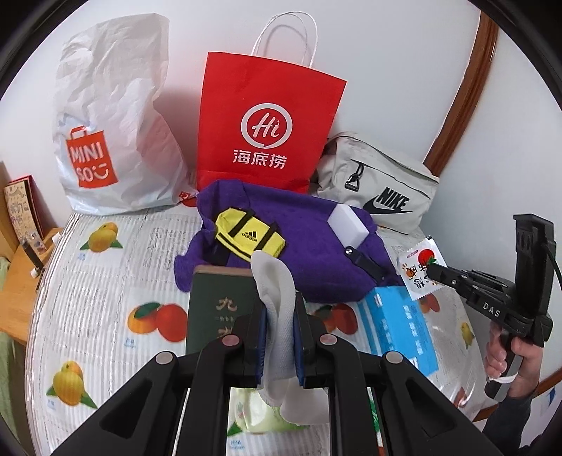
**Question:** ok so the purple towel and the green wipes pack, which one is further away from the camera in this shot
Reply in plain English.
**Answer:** Looks like the purple towel.

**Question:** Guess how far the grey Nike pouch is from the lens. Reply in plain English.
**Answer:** It's roughly 42.7 cm from the lens.

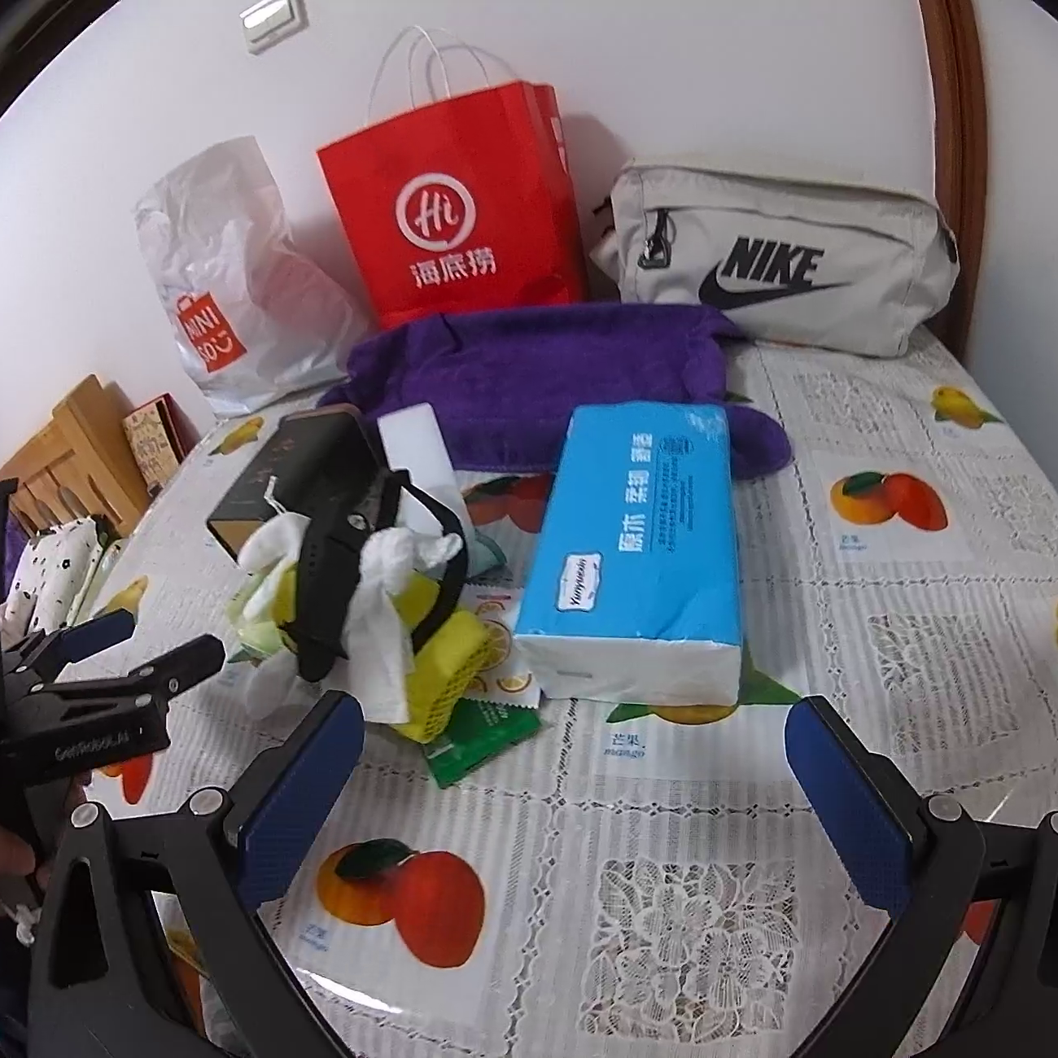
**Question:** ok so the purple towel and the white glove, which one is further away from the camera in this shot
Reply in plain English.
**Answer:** Looks like the purple towel.

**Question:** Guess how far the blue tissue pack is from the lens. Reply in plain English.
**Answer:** It's roughly 20.0 cm from the lens.

